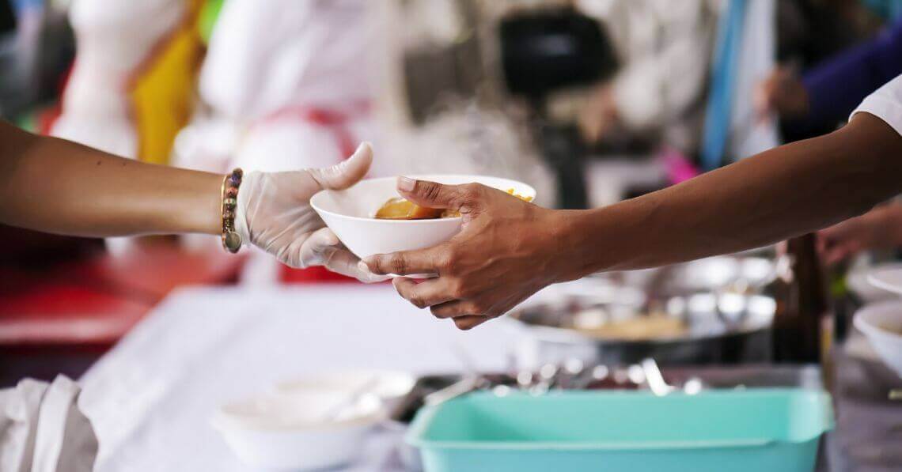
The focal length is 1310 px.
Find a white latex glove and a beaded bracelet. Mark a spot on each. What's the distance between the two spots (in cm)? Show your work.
White latex glove: at (296, 218), depth ≈ 110.8 cm
Beaded bracelet: at (230, 210), depth ≈ 110.5 cm
Offset across the image ≈ 5.6 cm
Depth offset = 110.8 − 110.5 = 0.3 cm
Distance = √(offset across the image² + depth offset²) = √(5.6² + 0.3²) = 5.6 cm
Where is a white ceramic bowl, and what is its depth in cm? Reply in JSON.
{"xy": [393, 232], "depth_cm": 94.4}
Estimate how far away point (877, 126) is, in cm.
96.2
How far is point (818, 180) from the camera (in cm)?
95.7
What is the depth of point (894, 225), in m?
1.352
